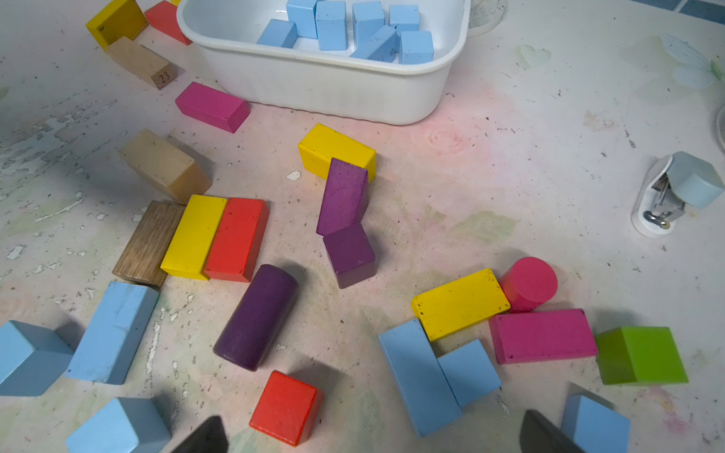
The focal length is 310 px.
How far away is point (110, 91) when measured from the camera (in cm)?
33.2

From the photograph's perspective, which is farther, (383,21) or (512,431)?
(383,21)

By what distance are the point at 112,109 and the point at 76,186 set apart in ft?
0.290

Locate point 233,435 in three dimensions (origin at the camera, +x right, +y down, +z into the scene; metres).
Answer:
(-0.079, 0.121, 0.184)

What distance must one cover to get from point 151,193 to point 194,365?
0.148 metres

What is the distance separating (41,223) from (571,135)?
0.468 meters

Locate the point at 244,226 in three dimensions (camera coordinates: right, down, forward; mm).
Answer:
(-88, 1, 235)

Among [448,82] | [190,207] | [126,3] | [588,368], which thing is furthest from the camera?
[126,3]

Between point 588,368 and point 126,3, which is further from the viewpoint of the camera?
point 126,3

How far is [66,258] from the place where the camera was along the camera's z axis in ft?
0.797

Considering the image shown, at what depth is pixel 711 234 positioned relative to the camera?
24.5 cm

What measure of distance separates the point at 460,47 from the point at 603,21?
0.262 m

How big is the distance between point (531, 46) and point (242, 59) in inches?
12.07

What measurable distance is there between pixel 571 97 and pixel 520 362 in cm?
26.2

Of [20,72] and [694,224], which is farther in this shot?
[20,72]

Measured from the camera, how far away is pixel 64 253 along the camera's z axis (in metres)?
0.245

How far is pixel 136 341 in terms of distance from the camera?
207 mm

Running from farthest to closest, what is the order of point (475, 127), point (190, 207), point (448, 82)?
1. point (448, 82)
2. point (475, 127)
3. point (190, 207)

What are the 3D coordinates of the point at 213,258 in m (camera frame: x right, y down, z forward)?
(-0.107, 0.022, 0.224)

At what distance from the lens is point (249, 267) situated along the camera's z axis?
227mm

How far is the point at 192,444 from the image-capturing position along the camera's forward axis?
0.255 feet

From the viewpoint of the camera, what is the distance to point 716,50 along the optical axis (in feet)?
1.153

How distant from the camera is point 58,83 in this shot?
0.338 metres
